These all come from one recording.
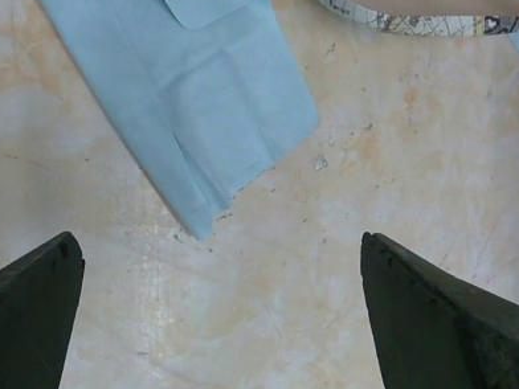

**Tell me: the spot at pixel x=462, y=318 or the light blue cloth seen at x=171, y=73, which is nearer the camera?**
spot at pixel x=462, y=318

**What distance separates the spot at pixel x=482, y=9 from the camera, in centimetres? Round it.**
29

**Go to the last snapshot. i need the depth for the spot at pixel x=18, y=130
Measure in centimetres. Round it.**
21

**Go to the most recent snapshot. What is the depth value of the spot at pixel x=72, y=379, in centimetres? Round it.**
23

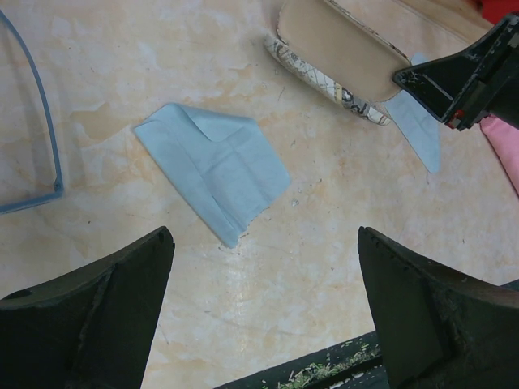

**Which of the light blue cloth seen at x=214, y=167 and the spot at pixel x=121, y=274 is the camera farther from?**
light blue cloth seen at x=214, y=167

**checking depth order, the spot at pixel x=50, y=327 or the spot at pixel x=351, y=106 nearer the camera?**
spot at pixel x=50, y=327

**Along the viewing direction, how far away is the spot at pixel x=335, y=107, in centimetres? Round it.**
38

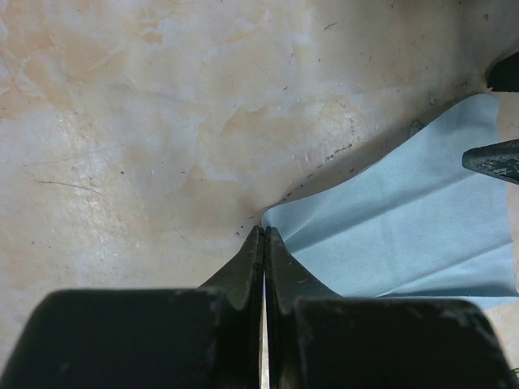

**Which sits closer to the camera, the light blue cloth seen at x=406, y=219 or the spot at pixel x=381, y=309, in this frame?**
spot at pixel x=381, y=309

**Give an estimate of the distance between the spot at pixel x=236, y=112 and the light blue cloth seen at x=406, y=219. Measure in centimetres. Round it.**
10

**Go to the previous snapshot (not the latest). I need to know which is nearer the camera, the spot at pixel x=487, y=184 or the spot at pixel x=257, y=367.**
spot at pixel x=257, y=367

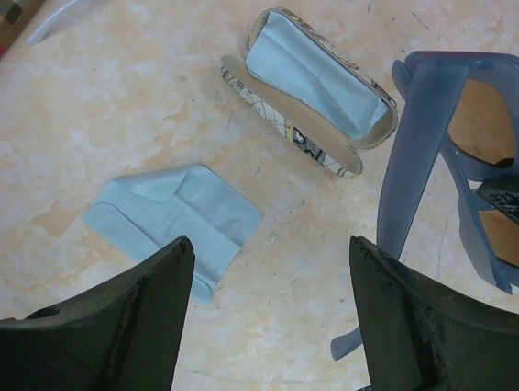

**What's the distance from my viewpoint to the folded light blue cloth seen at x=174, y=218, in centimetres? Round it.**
34

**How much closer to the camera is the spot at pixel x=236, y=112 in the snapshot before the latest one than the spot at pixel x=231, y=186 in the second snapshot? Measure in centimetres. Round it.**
17

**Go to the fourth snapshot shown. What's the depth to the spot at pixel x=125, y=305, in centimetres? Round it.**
8

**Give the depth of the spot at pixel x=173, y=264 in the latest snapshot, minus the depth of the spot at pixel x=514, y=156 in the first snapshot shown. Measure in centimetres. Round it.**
-28

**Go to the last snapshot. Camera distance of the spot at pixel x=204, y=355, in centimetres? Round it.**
33

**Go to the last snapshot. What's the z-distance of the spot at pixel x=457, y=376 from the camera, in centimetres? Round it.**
6

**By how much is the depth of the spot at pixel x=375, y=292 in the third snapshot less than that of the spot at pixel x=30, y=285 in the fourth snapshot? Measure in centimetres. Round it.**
15

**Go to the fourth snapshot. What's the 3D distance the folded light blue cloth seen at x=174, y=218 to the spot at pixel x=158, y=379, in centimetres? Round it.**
24

